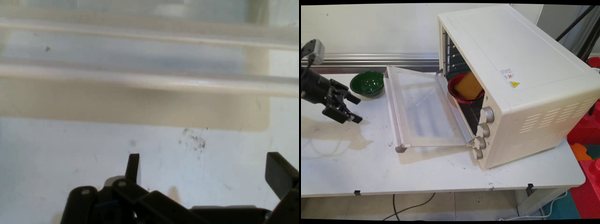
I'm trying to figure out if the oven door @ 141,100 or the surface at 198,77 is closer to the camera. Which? The surface at 198,77
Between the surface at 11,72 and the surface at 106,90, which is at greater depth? The surface at 106,90
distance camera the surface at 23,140 354 mm
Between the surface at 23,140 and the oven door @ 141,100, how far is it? 156 mm
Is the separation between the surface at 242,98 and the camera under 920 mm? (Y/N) Y
